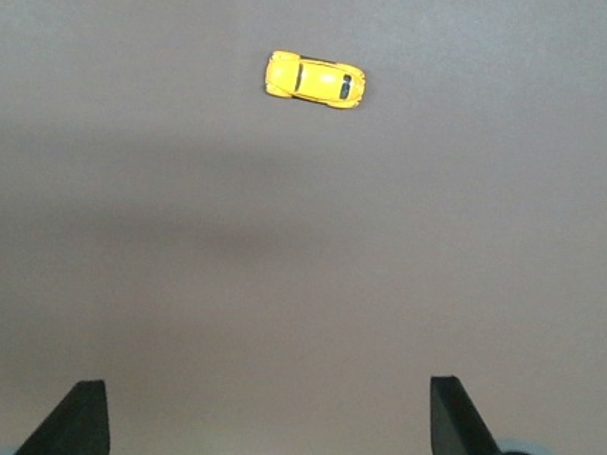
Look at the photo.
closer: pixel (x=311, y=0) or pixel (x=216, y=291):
Pixel (x=311, y=0).
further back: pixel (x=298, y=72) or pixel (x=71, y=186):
Pixel (x=71, y=186).
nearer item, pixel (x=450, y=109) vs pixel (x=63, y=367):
Pixel (x=450, y=109).
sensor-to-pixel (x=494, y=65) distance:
570 millimeters.
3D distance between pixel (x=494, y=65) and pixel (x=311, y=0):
206 millimeters.
